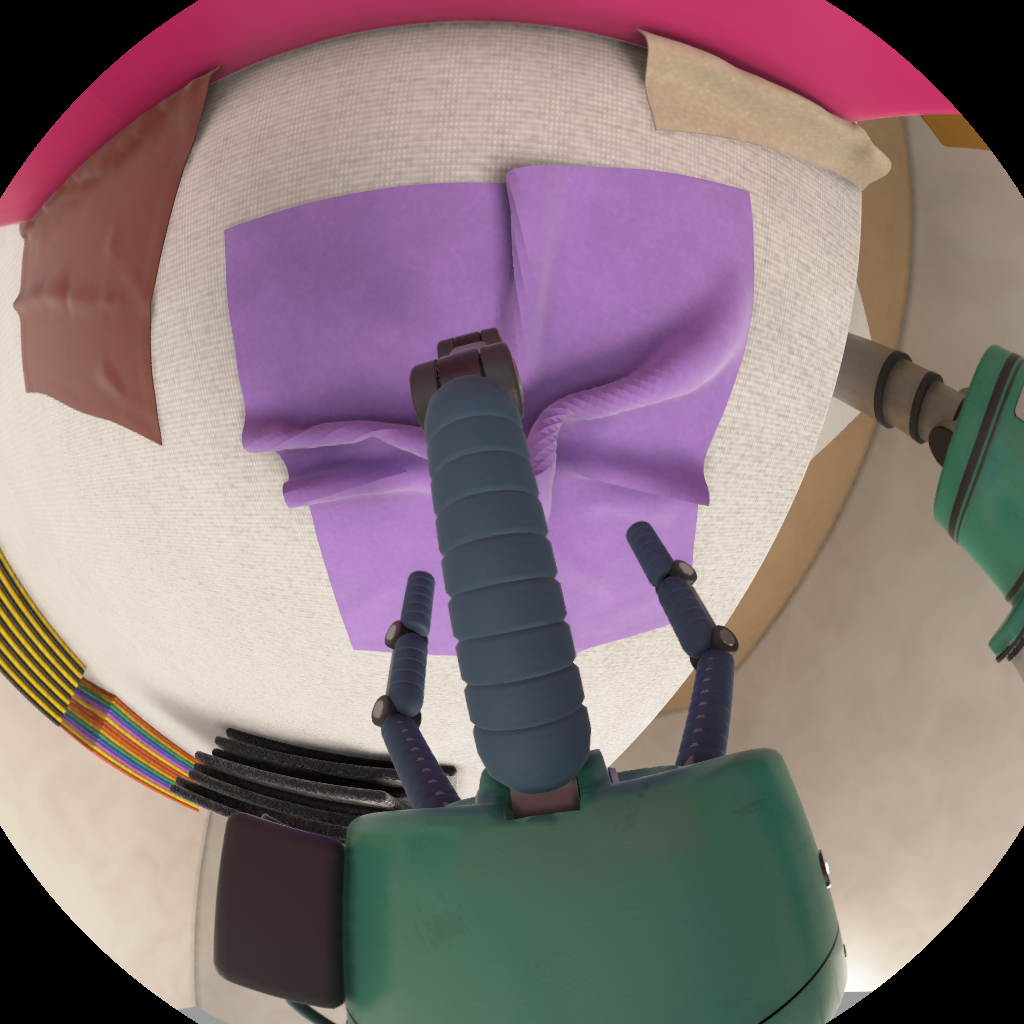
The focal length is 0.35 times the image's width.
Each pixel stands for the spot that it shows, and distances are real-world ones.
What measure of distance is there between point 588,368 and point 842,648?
2093mm

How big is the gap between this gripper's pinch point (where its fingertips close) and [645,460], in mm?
102

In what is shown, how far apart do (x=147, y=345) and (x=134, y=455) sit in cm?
10.3

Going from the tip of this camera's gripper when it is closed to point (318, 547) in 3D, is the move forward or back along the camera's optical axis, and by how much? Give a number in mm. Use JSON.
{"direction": "forward", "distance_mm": 75}

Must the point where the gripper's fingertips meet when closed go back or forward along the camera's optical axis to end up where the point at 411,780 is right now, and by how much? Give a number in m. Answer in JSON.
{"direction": "back", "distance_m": 0.082}

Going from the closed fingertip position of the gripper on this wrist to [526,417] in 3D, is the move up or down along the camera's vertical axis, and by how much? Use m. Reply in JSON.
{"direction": "up", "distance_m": 0.051}

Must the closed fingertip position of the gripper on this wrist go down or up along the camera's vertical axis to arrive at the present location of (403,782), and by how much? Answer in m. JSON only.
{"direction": "down", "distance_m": 0.097}

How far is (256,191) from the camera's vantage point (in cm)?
10.9

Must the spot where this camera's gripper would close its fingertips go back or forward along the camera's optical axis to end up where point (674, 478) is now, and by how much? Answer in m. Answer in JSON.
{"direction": "forward", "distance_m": 0.044}

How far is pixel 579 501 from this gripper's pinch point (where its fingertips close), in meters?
0.081

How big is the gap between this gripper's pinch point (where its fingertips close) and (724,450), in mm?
169

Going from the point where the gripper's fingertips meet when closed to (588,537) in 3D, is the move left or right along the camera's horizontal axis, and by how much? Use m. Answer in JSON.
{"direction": "right", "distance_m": 0.055}

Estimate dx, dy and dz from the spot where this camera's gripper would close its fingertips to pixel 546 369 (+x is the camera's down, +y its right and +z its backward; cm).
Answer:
(-7.5, 1.8, -1.6)

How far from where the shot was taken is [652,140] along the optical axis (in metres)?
0.113

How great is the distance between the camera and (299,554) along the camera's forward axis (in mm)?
254

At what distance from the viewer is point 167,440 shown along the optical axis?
18.4cm

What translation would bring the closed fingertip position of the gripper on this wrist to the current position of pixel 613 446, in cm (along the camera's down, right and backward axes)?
(-3.7, 6.3, -4.6)

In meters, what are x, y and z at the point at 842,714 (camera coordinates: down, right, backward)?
(1.047, 1.709, -1.095)

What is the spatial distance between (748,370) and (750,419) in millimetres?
38

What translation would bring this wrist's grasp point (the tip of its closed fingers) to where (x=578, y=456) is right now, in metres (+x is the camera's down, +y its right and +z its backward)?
(-0.029, 0.039, -0.041)
